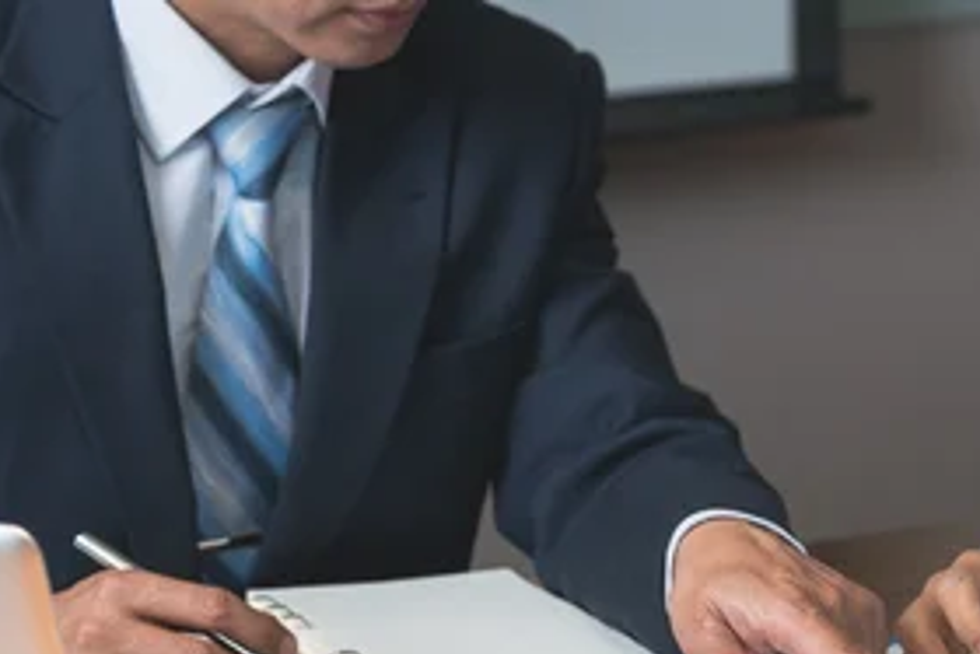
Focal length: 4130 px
Distance of the surface at <124, 323> from the lens, in meters? Round it.

2.2 m

what is distance of the blue striped tie at <246, 337> to the camera
Answer in meters. Round it.

2.2 m

Tell me the distance from the viewpoint to the surface at <344, 236>. Answer in meters. Round it.

2.2 m

